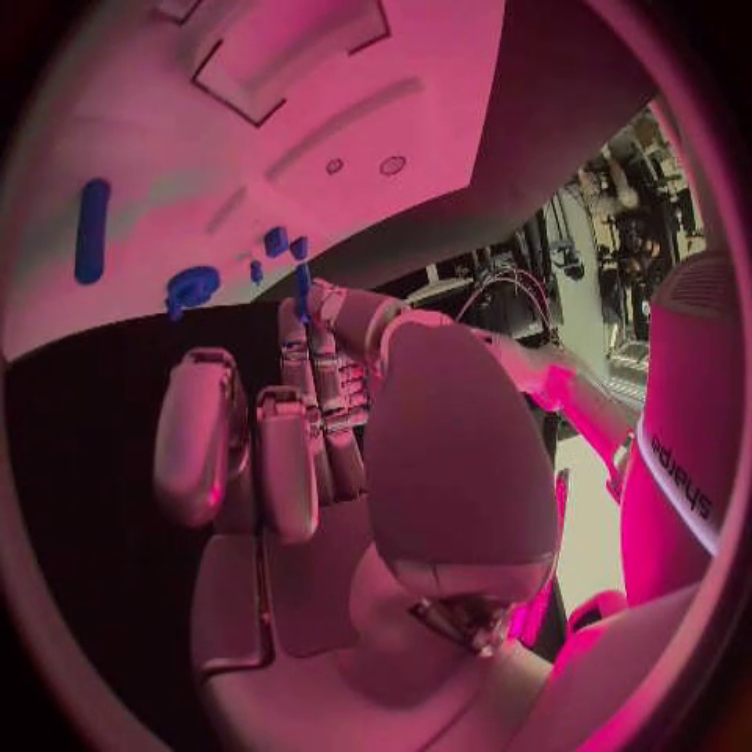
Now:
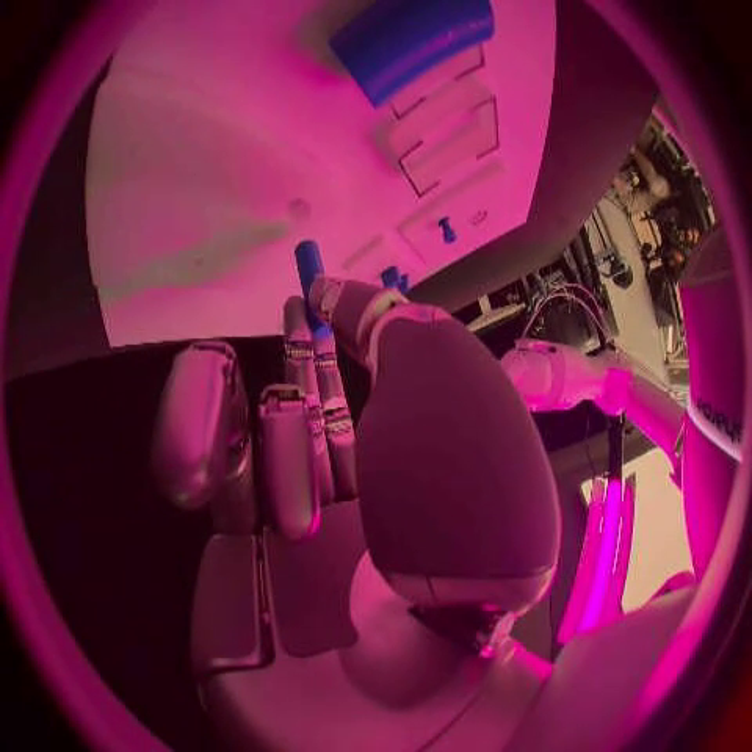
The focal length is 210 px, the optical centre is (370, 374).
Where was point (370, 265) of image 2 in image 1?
[247, 228]
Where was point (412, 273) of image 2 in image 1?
[315, 235]
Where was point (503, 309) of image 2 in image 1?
[450, 281]
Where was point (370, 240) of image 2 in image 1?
[233, 198]
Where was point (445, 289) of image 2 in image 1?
[372, 254]
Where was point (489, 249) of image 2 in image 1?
[423, 214]
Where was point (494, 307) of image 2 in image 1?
[441, 278]
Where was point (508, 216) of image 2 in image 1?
[446, 174]
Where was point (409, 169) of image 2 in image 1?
[225, 90]
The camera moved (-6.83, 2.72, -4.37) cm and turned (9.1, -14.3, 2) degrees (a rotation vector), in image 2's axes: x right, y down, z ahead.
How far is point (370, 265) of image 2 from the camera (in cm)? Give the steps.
Match in image 1: (247, 228)
Lens distortion: too large to triangulate
Depth ≈ 22.7 cm
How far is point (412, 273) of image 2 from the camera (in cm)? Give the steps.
Match in image 1: (315, 235)
Lens distortion: too large to triangulate
Depth ≈ 28.1 cm
